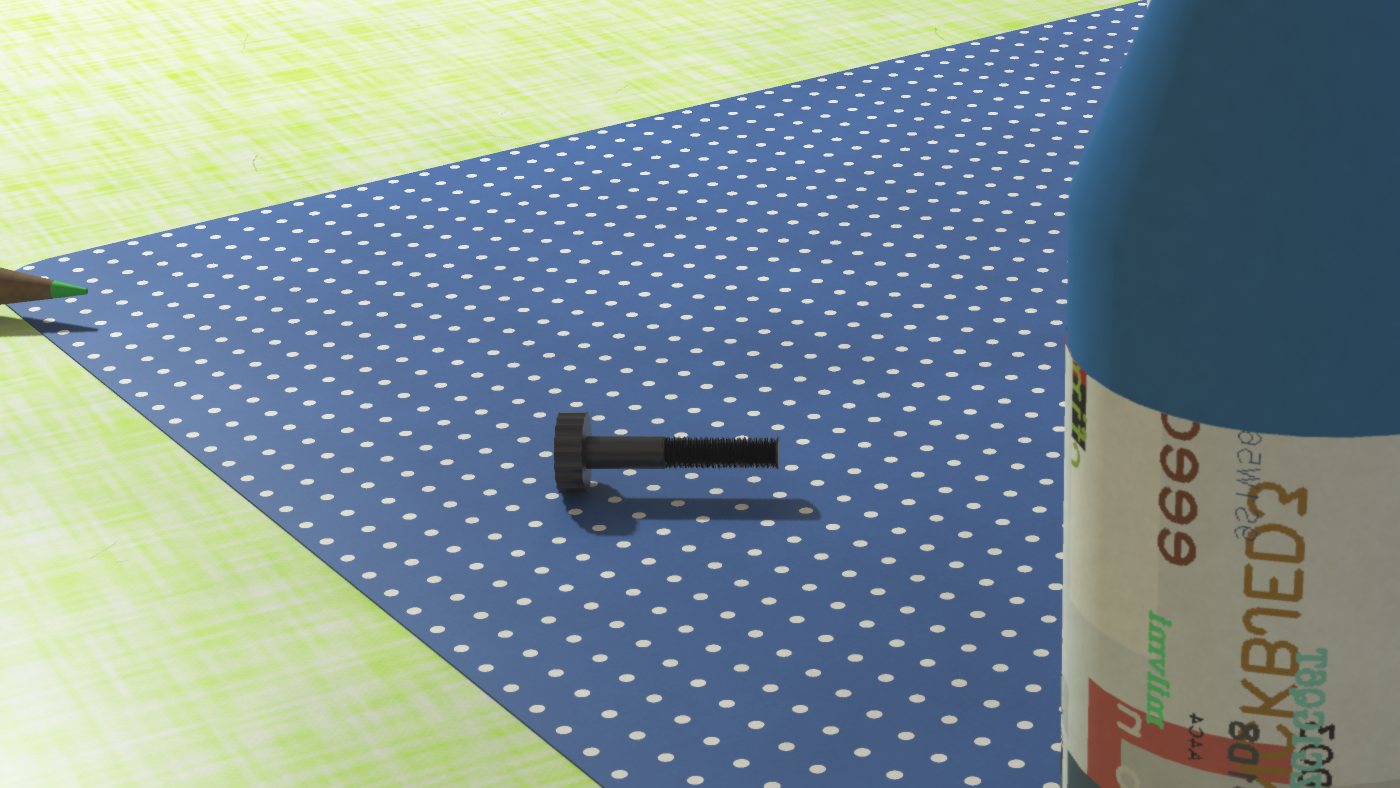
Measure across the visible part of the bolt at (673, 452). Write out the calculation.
True span ~ 3.9 cm
Edges: (554, 452), (779, 452)
Apparent span = 779 - 554 = 225 px
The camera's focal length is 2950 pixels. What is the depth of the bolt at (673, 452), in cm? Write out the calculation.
Depth = focal length * true span / apparent span = 2950 * 3.9 / 225 = 51.1 cm
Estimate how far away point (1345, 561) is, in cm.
30.0
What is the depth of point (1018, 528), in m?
0.501
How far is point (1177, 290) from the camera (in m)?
0.295
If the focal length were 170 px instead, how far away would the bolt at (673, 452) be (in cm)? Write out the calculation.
Depth = focal length * true span / apparent span = 170 * 3.9 / 225 = 2.9 cm
